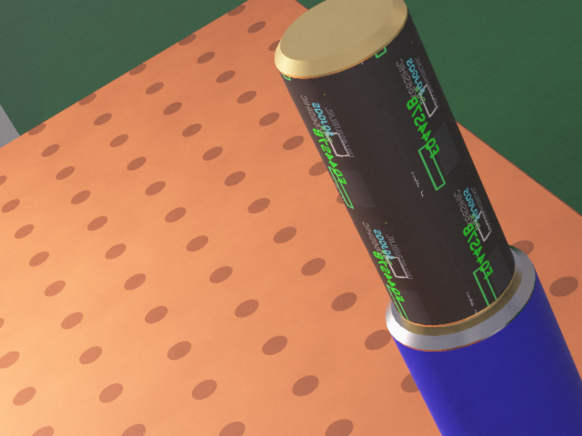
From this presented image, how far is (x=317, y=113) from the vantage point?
56.1cm

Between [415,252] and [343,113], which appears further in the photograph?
[415,252]

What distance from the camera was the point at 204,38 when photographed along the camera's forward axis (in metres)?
1.513

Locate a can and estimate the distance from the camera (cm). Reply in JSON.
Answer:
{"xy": [396, 158], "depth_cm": 56.6}

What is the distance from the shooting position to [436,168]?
1.883 ft

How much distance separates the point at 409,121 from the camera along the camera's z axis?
0.561 m

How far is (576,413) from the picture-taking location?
2.137 feet

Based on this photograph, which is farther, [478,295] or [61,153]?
[61,153]

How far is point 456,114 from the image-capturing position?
102.20 inches

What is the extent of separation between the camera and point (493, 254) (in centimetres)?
60.4

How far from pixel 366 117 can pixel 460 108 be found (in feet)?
6.804

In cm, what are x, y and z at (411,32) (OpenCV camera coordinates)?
(4.4, -6.8, 55.7)

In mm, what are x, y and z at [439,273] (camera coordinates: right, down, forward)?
(58, 22, 596)

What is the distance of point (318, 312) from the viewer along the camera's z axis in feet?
3.548

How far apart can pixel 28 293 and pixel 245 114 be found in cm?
25.1

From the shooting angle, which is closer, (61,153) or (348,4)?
(348,4)

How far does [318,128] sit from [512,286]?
0.114 m

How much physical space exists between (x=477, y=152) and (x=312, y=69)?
2.049 ft
